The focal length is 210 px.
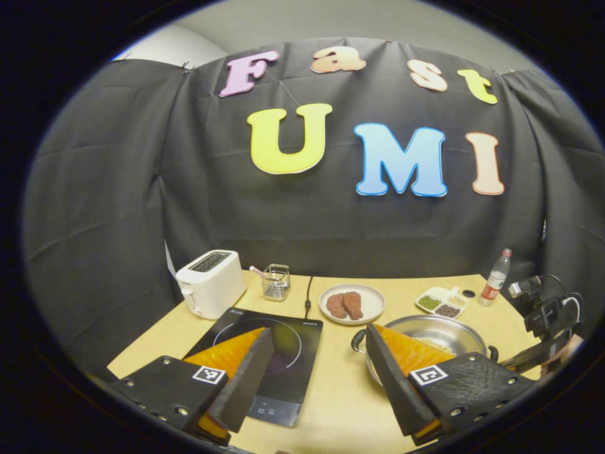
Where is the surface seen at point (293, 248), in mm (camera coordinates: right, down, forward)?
(-38, 98, 819)

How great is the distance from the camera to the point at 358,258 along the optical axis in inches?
30.79

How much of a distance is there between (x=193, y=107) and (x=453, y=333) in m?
1.41

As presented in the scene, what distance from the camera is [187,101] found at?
0.71m

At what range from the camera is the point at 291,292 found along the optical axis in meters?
0.69

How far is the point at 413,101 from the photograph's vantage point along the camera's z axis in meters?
0.57

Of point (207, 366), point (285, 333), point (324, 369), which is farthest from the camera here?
point (285, 333)

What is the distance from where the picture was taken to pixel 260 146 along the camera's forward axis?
73.0 centimetres

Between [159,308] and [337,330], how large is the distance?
84.4 centimetres

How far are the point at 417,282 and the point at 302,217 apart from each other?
0.56 meters

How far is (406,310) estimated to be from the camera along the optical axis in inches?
21.17

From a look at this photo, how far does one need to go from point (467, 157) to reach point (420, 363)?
89.4cm

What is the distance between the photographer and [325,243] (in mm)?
792

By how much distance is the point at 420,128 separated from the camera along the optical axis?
599mm

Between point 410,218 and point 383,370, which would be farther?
point 410,218

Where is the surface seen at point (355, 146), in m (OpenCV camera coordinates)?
(0.192, -0.342, 0.677)

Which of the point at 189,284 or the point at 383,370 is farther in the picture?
the point at 189,284
